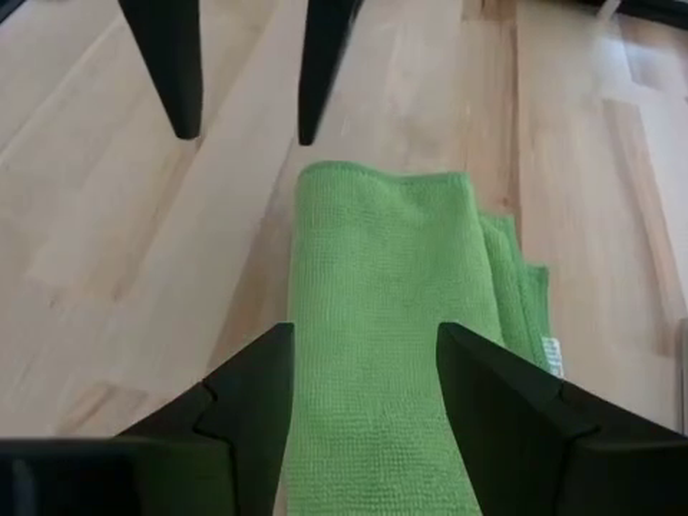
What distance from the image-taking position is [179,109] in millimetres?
135

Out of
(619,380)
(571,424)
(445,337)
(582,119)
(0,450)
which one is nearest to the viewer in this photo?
(0,450)

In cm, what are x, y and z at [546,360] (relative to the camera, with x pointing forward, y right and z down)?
(21.6, 9.3, 4.7)

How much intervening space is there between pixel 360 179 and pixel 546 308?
0.380ft

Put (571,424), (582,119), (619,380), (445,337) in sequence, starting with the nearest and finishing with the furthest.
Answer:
(571,424) < (445,337) < (619,380) < (582,119)

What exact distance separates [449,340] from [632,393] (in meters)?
0.17

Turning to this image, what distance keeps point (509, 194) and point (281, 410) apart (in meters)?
0.23

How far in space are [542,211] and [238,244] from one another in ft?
0.58

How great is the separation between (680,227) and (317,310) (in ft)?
0.79

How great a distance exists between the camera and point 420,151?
0.28 m

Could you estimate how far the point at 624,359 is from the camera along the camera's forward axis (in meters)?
0.23

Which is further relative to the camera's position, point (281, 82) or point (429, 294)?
point (281, 82)

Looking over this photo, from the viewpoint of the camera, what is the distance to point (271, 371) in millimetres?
79

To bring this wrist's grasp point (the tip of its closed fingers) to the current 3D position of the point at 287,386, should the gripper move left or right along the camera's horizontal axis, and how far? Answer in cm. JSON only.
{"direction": "left", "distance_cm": 1.8}

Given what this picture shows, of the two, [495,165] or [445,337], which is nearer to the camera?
[445,337]

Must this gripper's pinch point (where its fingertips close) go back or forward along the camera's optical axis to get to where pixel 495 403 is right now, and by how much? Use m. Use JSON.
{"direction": "back", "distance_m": 0.031}

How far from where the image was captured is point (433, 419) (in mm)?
167

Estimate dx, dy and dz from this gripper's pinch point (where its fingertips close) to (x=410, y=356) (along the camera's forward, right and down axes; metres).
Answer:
(0.076, 0.019, 0.020)

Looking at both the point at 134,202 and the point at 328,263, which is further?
the point at 134,202

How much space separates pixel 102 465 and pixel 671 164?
1.252ft

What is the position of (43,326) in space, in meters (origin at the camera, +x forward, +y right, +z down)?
(0.191, -0.127, 0.029)

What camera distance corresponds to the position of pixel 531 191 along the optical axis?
0.28m

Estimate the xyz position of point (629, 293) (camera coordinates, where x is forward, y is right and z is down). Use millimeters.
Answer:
(254, 155, 19)

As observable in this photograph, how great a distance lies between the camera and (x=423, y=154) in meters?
0.28

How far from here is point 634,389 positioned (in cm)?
22.4

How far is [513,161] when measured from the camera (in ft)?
0.96

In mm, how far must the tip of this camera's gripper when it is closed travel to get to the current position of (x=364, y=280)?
95
